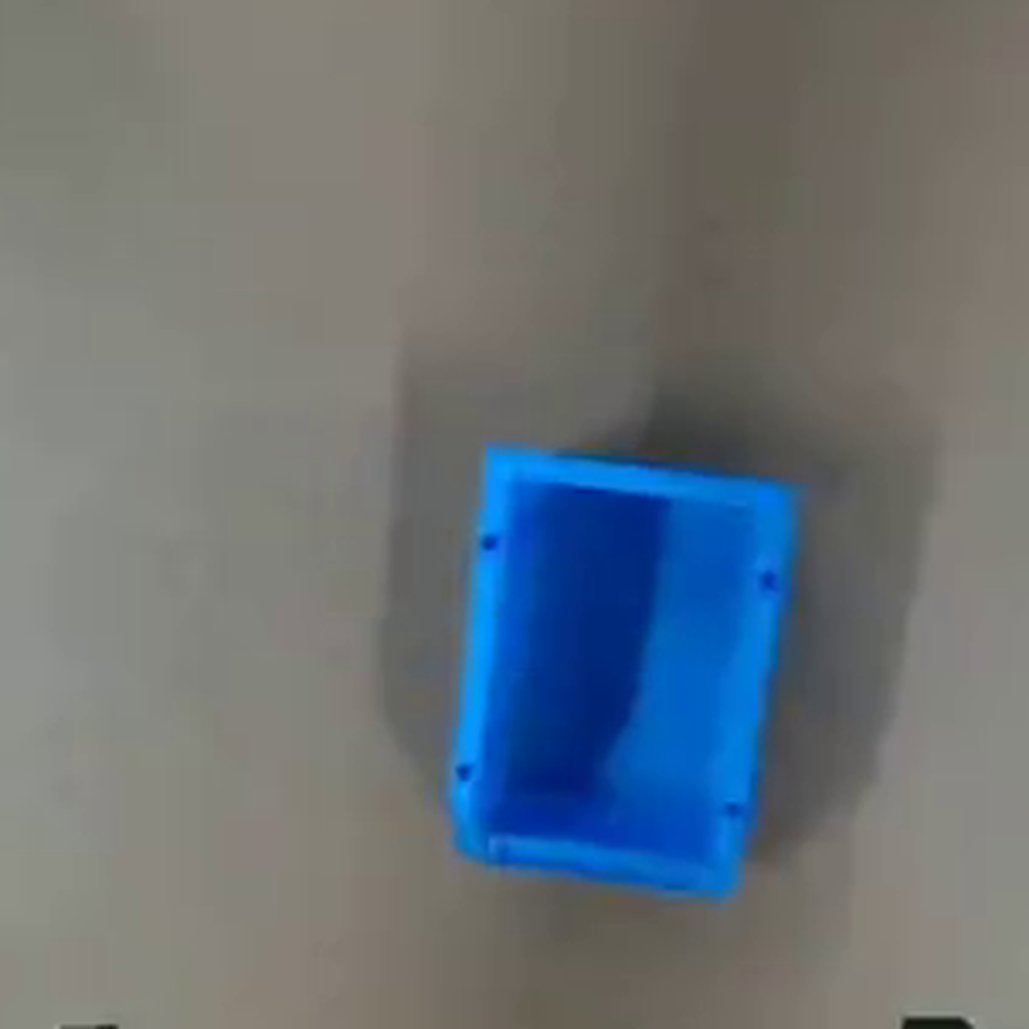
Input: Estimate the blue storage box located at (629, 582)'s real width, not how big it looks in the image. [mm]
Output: 112 mm
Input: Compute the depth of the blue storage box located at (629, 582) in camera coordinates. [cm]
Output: 55.6 cm
